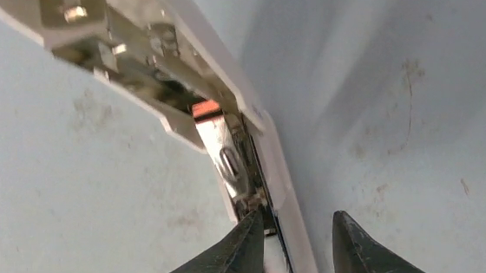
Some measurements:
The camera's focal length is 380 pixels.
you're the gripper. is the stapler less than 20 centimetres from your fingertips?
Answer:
Yes
